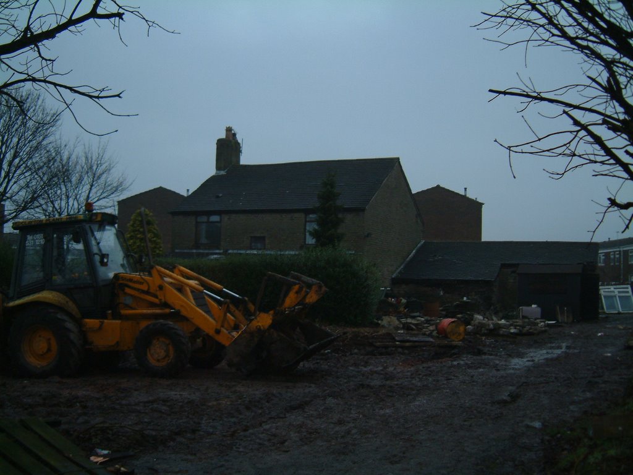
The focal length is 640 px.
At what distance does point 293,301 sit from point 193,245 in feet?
89.3

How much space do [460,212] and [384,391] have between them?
4046 centimetres

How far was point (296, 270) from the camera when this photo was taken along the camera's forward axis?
23.1 meters

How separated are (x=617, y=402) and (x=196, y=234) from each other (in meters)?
30.9

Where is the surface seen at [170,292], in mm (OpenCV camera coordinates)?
(-2458, 920, 10820)

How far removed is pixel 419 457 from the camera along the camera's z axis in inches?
240

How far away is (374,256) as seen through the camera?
109 feet

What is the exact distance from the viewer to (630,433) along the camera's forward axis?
5262 mm

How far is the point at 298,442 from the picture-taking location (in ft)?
22.1

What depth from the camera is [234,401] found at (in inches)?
339

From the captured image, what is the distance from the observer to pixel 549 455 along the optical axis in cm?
594

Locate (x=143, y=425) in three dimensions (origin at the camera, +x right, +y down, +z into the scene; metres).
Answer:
(-1.94, 2.10, 7.21)

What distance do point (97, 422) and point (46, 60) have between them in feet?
12.8

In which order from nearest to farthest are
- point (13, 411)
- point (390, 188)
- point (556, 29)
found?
point (556, 29), point (13, 411), point (390, 188)

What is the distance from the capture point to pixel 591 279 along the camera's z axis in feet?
100

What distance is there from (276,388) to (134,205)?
154ft

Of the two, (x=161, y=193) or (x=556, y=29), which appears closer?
(x=556, y=29)

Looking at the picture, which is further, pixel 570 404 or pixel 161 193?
pixel 161 193

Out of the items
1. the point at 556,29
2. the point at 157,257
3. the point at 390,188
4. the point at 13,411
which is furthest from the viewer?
the point at 390,188

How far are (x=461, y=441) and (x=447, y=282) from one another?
1066 inches

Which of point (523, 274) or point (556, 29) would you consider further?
point (523, 274)

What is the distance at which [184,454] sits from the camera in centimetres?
630

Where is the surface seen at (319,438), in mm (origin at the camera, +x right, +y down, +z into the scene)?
(36, 2153, 6906)
